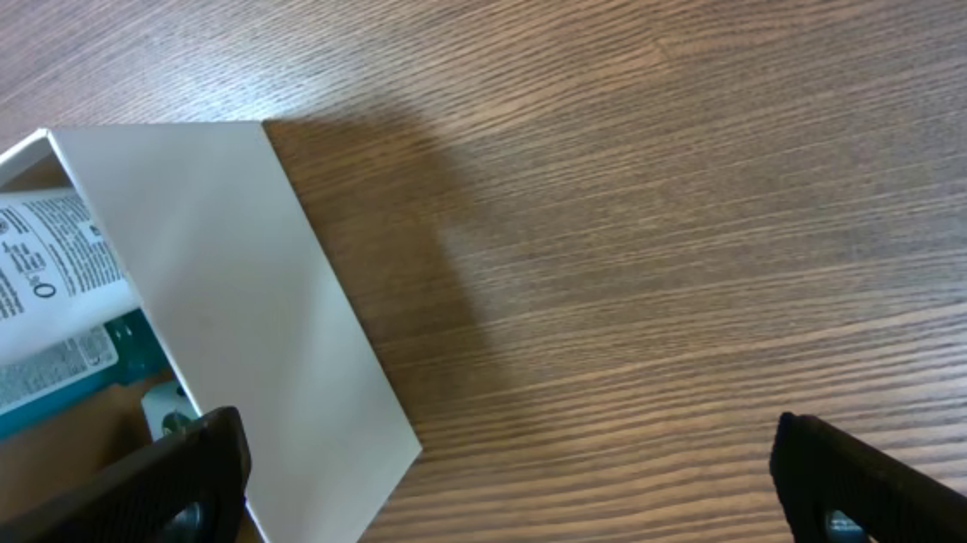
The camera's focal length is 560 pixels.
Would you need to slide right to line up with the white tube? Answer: No.
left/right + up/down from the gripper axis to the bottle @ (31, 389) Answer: Left 211 millimetres, down 87 millimetres.
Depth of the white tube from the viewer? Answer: Approx. 184 millimetres.
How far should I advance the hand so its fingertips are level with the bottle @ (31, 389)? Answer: Approx. 113 millimetres.
